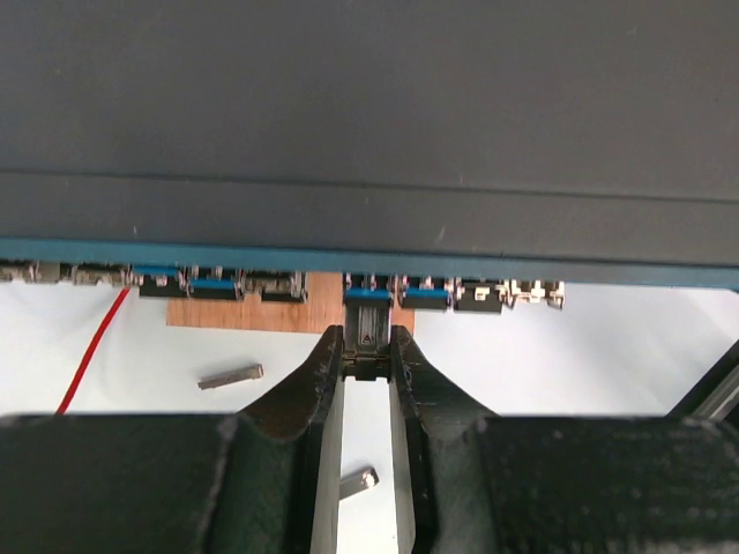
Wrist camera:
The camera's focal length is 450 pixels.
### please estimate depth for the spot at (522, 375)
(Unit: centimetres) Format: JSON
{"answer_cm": 41.8}

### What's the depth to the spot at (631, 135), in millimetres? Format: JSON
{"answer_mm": 107}

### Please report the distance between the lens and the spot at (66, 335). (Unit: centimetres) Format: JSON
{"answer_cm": 40.6}

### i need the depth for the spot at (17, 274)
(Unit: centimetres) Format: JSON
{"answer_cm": 11.8}

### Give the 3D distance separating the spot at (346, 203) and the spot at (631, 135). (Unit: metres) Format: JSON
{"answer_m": 0.070}

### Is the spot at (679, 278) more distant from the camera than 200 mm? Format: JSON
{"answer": false}

